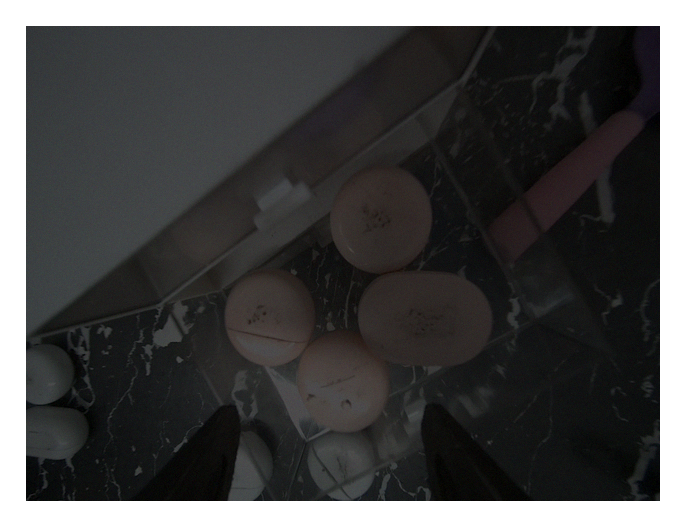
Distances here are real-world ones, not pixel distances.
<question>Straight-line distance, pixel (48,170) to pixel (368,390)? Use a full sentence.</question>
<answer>The actual distance between pixel (48,170) and pixel (368,390) is close to 137 mm.</answer>
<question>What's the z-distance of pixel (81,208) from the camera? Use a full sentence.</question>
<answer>Pixel (81,208) is at a depth of 64 mm.</answer>
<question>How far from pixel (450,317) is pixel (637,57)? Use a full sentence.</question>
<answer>As the crow flies, pixel (637,57) to pixel (450,317) is 207 mm.</answer>
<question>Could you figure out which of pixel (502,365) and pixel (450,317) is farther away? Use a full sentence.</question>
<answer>Of pixel (502,365) and pixel (450,317), the camera is farther from pixel (502,365).</answer>
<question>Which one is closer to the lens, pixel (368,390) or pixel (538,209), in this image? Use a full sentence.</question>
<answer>Between pixel (368,390) and pixel (538,209), the one more in the foreground is pixel (368,390).</answer>
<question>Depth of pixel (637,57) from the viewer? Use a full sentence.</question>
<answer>The depth of pixel (637,57) is 178 mm.</answer>
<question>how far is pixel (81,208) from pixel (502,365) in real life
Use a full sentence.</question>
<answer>Between pixel (502,365) and pixel (81,208), the distance is 236 mm.</answer>
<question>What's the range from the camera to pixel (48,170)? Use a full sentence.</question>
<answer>Pixel (48,170) lies at roughly 64 mm from the camera.</answer>
